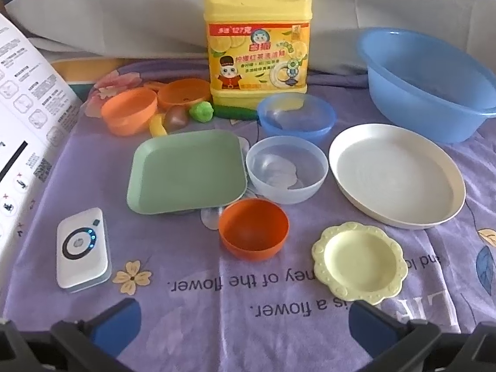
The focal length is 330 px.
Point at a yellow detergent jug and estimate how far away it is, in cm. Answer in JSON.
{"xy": [258, 33], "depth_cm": 38.6}
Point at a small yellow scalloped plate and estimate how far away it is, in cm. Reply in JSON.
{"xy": [358, 260], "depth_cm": 31.0}
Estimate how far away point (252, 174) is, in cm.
36.0
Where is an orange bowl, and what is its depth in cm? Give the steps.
Pixel: (253, 227)
Edge pixels: (218, 229), (288, 229)
Span in the image = 288 - 218 = 70 px
True span ~ 6.6 cm
Distance from the camera = focal length * true span / span in the image = 330 * 6.6 / 70 = 31.1 cm
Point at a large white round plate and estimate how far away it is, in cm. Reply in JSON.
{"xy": [401, 179], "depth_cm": 38.3}
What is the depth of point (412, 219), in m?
0.341
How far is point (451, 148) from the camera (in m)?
0.423
